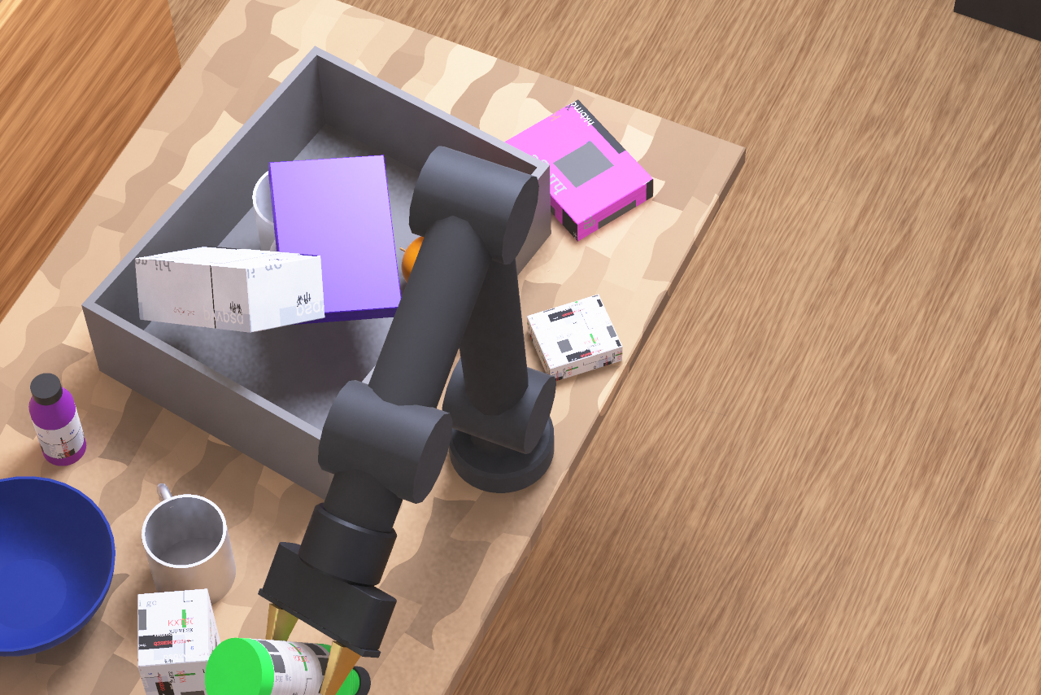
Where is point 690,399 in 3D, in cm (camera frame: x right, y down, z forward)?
(22.8, 7.0, 363.2)

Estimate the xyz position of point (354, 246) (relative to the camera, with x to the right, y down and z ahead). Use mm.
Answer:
(-167, -102, 2740)

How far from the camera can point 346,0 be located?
4039 mm

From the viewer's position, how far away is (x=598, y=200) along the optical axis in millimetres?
2887

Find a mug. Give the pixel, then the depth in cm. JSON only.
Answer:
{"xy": [189, 545], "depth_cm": 269.5}

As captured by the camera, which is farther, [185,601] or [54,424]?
[54,424]

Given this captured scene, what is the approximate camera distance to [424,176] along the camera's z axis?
233.9 centimetres

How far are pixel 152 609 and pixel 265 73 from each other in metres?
0.801

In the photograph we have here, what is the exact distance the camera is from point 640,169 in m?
2.909

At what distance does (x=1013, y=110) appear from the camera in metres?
3.895

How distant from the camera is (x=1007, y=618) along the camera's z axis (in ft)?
11.281

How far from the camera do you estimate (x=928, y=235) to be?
3774mm

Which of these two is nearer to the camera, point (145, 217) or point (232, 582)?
point (232, 582)

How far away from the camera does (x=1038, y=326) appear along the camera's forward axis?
368.5 cm

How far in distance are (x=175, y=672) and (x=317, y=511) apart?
9.74 inches

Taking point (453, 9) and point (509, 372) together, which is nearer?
point (509, 372)

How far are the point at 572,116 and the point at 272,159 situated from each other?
0.329 m

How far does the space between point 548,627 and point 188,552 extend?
85.2 centimetres
